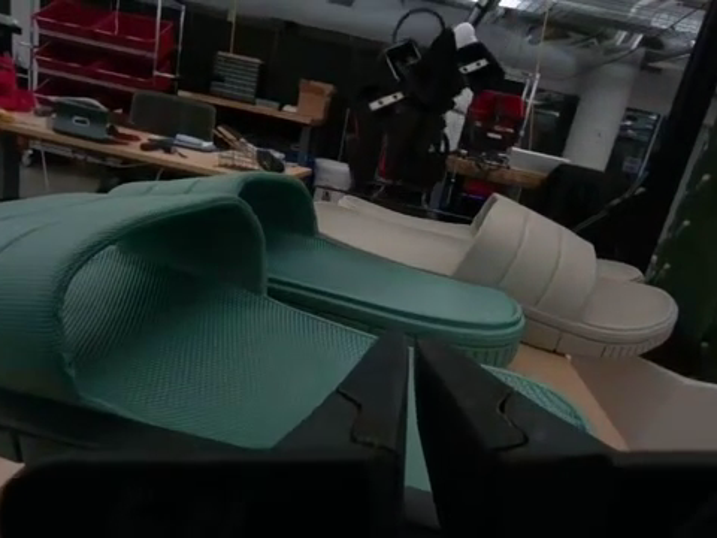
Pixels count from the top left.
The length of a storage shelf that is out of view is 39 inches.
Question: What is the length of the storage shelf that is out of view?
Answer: 39 inches

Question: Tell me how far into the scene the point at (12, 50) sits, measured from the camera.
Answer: I'd estimate 255.5 centimetres.

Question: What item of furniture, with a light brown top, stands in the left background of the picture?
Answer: Workbench

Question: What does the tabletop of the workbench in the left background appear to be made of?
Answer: The tabletop appears to be made of wood.

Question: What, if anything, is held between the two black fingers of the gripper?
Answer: Nothing appears to be held.

